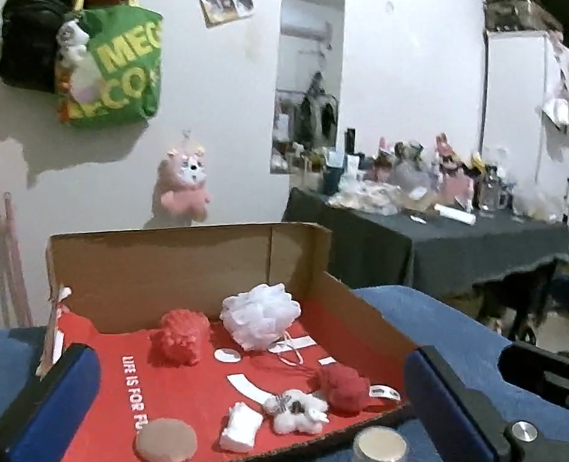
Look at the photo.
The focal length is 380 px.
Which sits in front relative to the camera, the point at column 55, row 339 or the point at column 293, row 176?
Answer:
the point at column 55, row 339
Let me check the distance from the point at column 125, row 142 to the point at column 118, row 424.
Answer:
1073 millimeters
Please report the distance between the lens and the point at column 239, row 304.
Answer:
457 millimeters
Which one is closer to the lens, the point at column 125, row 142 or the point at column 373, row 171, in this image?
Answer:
the point at column 125, row 142
